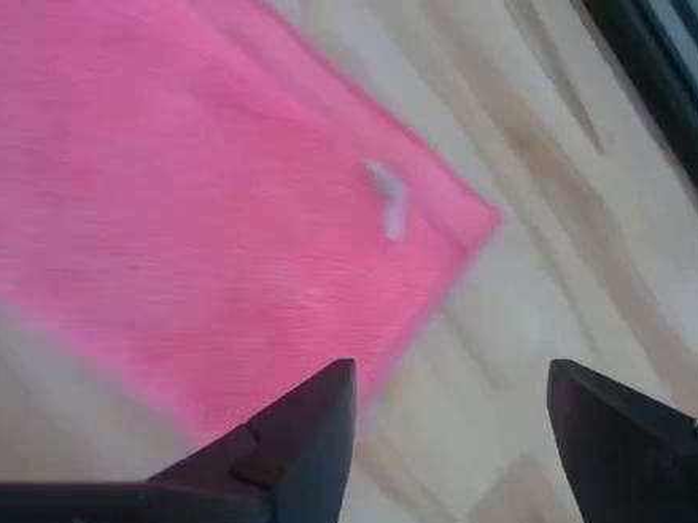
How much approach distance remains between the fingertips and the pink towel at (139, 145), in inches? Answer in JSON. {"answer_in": 4.3}
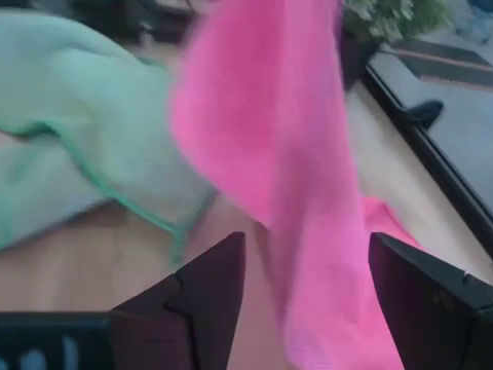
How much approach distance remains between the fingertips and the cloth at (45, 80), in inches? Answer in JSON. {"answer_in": 7.6}
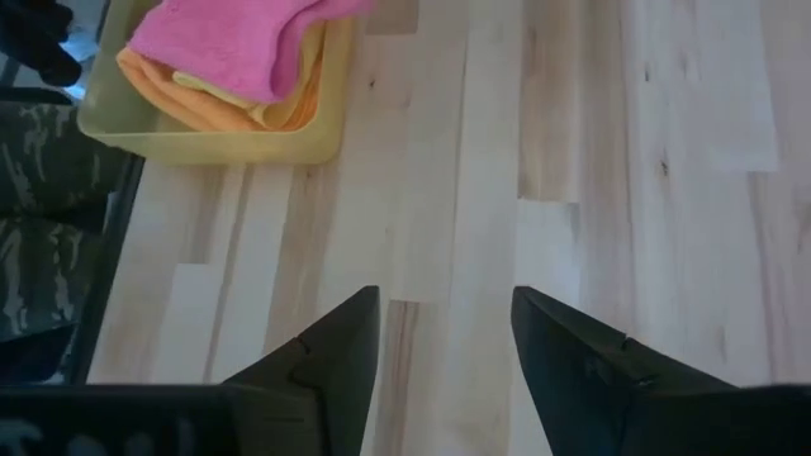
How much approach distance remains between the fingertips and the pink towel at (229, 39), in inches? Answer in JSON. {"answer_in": 8.0}
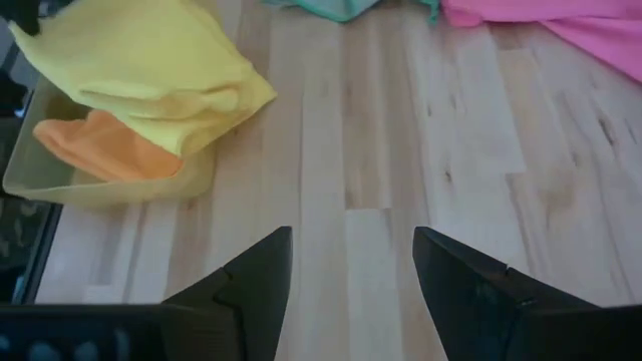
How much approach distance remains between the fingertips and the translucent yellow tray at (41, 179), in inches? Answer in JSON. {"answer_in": 8.5}
